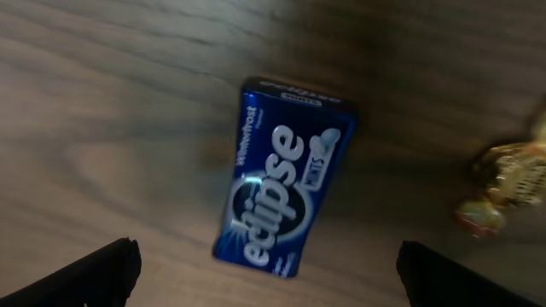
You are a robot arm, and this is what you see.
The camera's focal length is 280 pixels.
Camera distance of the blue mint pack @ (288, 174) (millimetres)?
91
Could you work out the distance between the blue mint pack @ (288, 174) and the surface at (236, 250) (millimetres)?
41
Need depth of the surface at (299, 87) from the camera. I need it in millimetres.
103
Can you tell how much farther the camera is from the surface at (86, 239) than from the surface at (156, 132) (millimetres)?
29
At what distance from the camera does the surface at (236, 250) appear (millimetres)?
109
